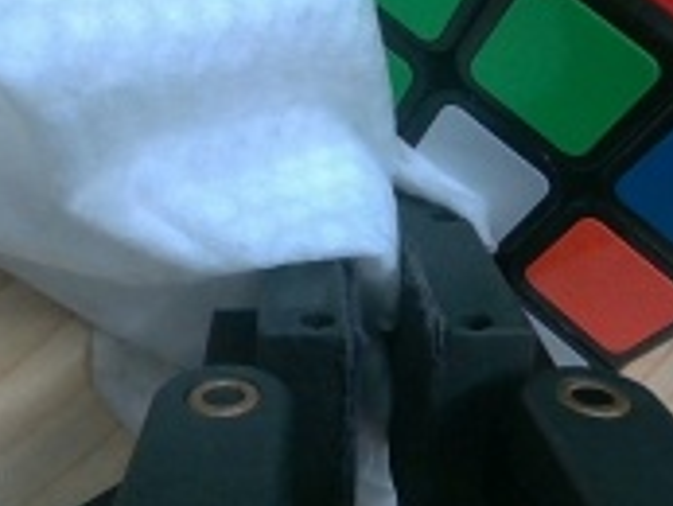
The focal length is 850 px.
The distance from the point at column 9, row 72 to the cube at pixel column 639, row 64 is 2in.
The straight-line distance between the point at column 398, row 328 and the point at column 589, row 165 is 1in.
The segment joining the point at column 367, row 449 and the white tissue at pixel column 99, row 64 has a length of 2in.
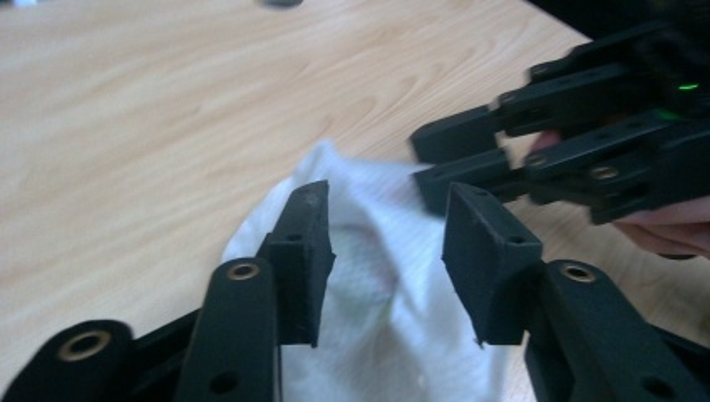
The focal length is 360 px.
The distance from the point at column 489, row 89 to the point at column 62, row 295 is 13in.
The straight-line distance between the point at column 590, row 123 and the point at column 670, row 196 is 2in.
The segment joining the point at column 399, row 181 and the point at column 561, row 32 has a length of 14in.
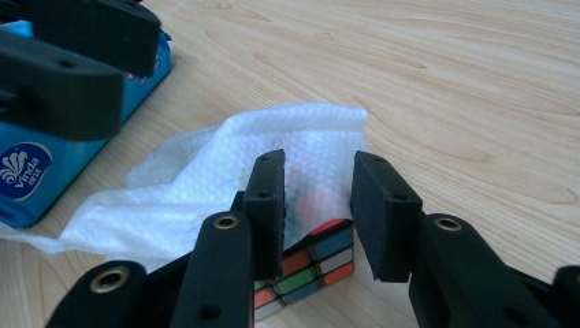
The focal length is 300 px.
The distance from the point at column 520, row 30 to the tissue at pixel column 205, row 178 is 11in.
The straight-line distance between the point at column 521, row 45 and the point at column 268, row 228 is 10in.
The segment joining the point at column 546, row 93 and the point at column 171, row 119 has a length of 11in.
